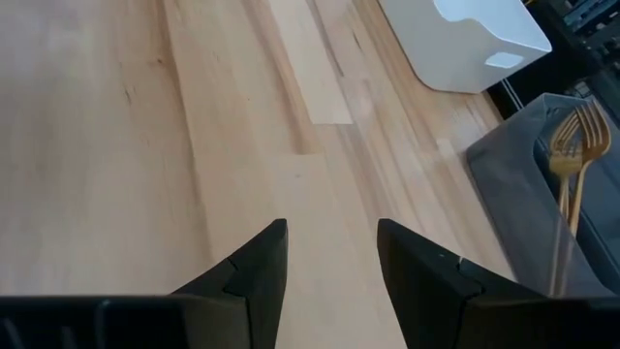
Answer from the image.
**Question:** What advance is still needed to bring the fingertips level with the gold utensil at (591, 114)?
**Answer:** approx. 21.7 centimeters

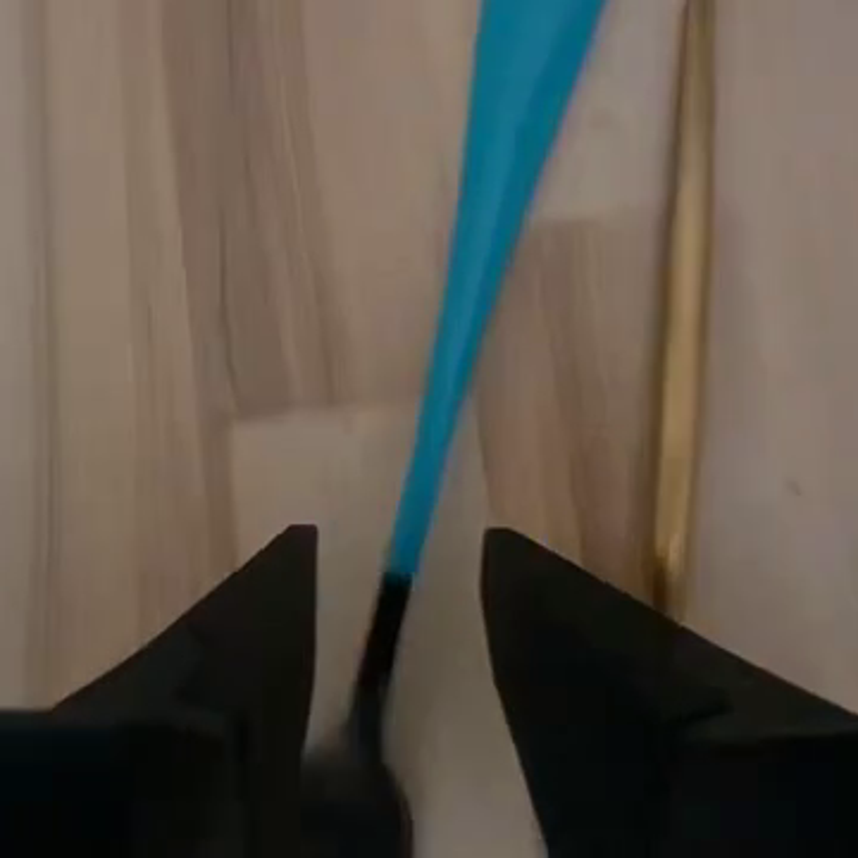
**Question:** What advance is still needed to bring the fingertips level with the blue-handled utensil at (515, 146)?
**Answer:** approx. 4.0 centimeters

